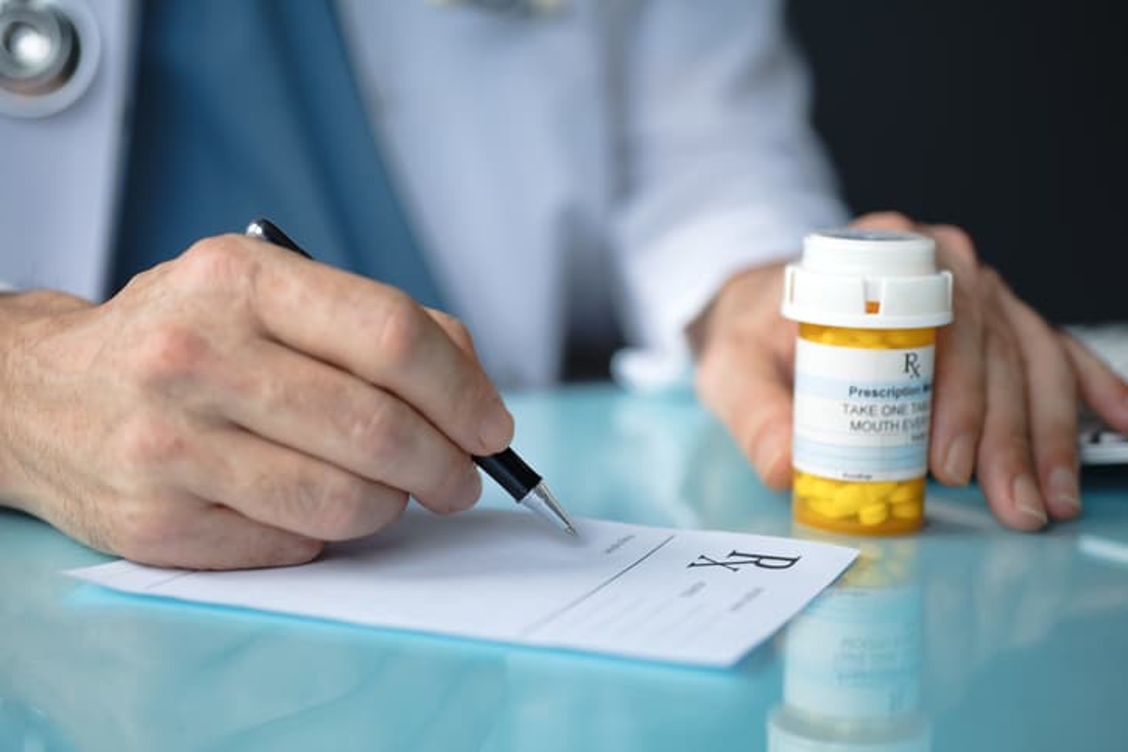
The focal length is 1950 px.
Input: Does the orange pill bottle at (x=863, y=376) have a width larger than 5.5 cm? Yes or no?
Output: no
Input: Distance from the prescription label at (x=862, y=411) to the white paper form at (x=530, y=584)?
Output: roughly 9.9 cm
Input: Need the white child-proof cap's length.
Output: roughly 4.3 cm
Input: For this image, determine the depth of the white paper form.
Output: roughly 46.9 cm
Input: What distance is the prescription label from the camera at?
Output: roughly 49.9 cm
